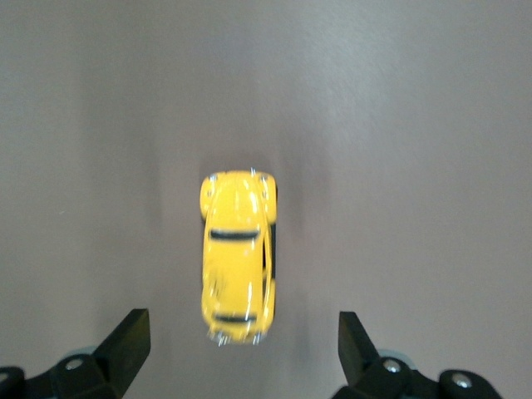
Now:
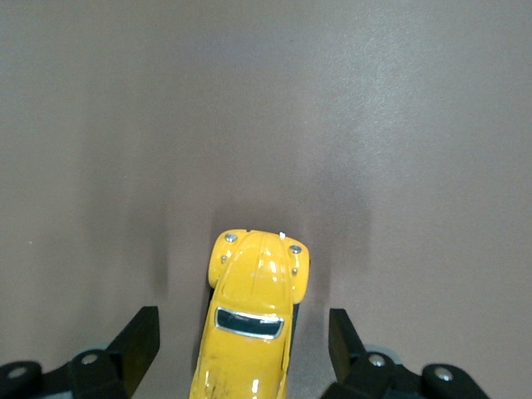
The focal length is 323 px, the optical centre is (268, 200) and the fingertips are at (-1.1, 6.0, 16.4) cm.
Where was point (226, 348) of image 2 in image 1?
[219, 254]
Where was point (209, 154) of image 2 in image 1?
[188, 119]
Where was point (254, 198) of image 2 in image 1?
[229, 147]
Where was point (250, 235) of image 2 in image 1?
[228, 174]
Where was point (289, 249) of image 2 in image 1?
[259, 179]
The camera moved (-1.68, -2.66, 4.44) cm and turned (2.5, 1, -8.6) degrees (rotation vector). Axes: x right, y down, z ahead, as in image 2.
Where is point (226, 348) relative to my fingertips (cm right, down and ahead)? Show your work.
Same point in image 1: (219, 254)
Lens distortion: small
With the camera's turn undone = (219, 254) rotated by (-2.5, -1, 8.6) degrees = (204, 260)
Disparity in y = 260 - 348 = -88 px
Pixels from centre = 260 - 200 = 60 px
Depth = (focal length * move down - pixels from centre * move ahead) / disparity = (323 * (-2.66) - 60 * 4.44) / (-88) = (-859.18 - 266.4) / (-88) = -1125.58 / (-88) = 12.8 cm
Right of the camera = (x - centre x) * depth / focal length = (226 - 268) * 12.8 / 323 = -1.7 cm
Down from the camera = (y - centre y) * depth / focal length = (348 - 200) * 12.8 / 323 = 5.9 cm
Offset = (right, down, depth) - fingertips = (-1.7, 5.9, 12.8) - (-1.1, 6.0, 16.4) = (-0.6, -0.1, -3.6) cm
Between the fingers? maybe
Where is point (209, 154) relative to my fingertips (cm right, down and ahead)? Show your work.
Same point in image 1: (188, 119)
Lens distortion: small
With the camera's turn undone = (188, 119) rotated by (-2.5, -1, 8.6) degrees = (195, 122)
Disparity in y = 122 - 154 = -32 px
Pixels from centre = 122 - 200 = -78 px
Depth = (focal length * move down - pixels from centre * move ahead) / disparity = (323 * (-2.66) - (-78) * 4.44) / (-32) = (-859.18 - (-346.32)) / (-32) = -512.86 / (-32) = 16.0 cm
Right of the camera = (x - centre x) * depth / focal length = (209 - 268) * 16.0 / 323 = -2.9 cm
Down from the camera = (y - centre y) * depth / focal length = (154 - 200) * 16.0 / 323 = -2.3 cm
Offset = (right, down, depth) - fingertips = (-2.9, -2.3, 16.0) - (-1.1, 6.0, 16.4) = (-1.8, -8.3, -0.4) cm
Between the fingers? no
